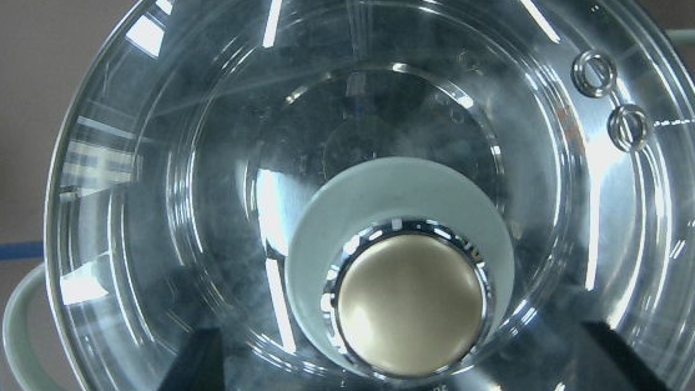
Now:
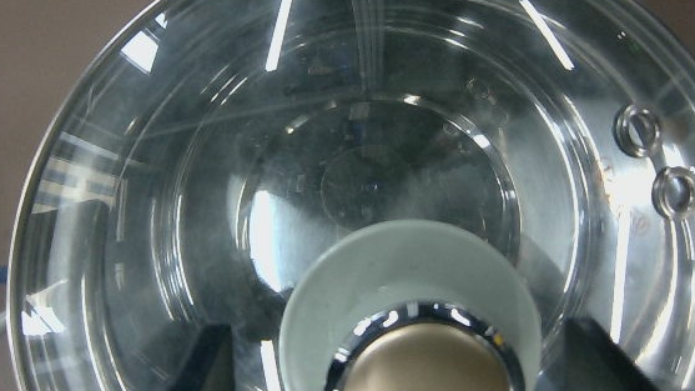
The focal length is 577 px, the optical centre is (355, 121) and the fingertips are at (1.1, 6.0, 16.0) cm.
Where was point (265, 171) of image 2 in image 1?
[268, 140]
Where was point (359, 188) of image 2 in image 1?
[356, 150]
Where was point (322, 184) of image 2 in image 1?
[321, 150]
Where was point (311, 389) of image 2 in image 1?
[313, 307]
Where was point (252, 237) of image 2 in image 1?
[259, 201]
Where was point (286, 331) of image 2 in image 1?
[291, 261]
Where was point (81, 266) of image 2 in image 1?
[108, 239]
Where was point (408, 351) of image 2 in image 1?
[393, 257]
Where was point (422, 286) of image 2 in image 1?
[405, 213]
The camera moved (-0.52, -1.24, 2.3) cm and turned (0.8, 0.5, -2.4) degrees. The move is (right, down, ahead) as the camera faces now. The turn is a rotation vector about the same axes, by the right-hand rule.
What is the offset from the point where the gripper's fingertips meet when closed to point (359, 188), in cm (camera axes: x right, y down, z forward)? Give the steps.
In image 1: (356, 150)
Lens distortion: small
Corrected for the turn = (356, 150) rotated by (-0.8, -0.5, 2.4) degrees = (350, 158)
Shift in y = 158 - 188 = -30 px
Pixels from centre = 158 - 121 = 37 px
Depth = (focal length * move down - pixels from centre * move ahead) / shift = (577 * (-1.24) - 37 * 2.3) / (-30) = (-715.48 - 85.1) / (-30) = -800.58 / (-30) = 26.7 cm
Right of the camera = (x - centre x) * depth / focal length = (359 - 355) * 26.7 / 577 = 0.2 cm
Down from the camera = (y - centre y) * depth / focal length = (188 - 121) * 26.7 / 577 = 3.1 cm
Offset = (right, down, depth) - fingertips = (0.2, 3.1, 26.7) - (1.1, 6.0, 16.0) = (-0.9, -2.9, 10.7) cm
Would closing now pinch that exact spot? no
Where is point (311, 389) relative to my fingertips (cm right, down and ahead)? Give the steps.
In image 1: (313, 307)
Lens distortion: small
Corrected for the turn = (313, 307) rotated by (-0.8, -0.5, 2.4) degrees = (300, 314)
Shift in y = 314 - 389 = -75 px
Pixels from centre = 314 - 121 = 193 px
Depth = (focal length * move down - pixels from centre * move ahead) / shift = (577 * (-1.24) - 193 * 2.3) / (-75) = (-715.48 - 443.9) / (-75) = -1159.38 / (-75) = 15.5 cm
Right of the camera = (x - centre x) * depth / focal length = (311 - 355) * 15.5 / 577 = -1.2 cm
Down from the camera = (y - centre y) * depth / focal length = (389 - 121) * 15.5 / 577 = 7.2 cm
Offset = (right, down, depth) - fingertips = (-1.2, 7.2, 15.5) - (1.1, 6.0, 16.0) = (-2.3, 1.2, -0.5) cm
Would closing now pinch that exact spot? maybe
